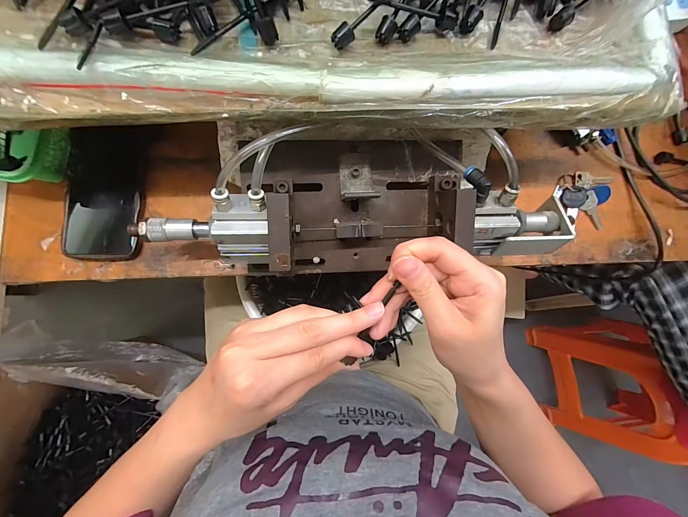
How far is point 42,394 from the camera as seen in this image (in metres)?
0.696

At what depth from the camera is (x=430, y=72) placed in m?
0.247

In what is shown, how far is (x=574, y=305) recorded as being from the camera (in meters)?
0.984

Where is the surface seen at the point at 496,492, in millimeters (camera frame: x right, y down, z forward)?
(103, 159, 203)

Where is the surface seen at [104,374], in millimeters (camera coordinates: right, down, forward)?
(-459, 223, 572)

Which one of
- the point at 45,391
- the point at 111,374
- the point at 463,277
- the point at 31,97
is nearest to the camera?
the point at 463,277

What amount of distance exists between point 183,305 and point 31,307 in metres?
0.509

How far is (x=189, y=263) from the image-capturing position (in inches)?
13.98

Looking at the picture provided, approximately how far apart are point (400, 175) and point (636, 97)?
8.72 inches

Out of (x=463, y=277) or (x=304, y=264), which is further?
(x=304, y=264)

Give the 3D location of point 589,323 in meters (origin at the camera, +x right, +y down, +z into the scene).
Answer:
(0.992, 0.262, 1.207)

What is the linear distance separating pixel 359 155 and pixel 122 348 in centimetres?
67.6

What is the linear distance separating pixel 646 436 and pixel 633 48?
973 mm

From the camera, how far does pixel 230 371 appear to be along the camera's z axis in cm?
17.1

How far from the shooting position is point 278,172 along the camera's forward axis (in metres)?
0.320

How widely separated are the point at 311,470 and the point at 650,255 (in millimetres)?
514

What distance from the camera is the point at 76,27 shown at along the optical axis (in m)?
0.225

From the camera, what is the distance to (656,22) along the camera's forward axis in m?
0.280

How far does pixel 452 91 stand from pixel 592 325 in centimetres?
137.2

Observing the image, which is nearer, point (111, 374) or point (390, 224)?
point (390, 224)

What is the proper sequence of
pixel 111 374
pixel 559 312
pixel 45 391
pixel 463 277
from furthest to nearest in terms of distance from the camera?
1. pixel 559 312
2. pixel 45 391
3. pixel 111 374
4. pixel 463 277

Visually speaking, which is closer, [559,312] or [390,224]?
[390,224]

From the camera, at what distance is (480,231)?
0.300m
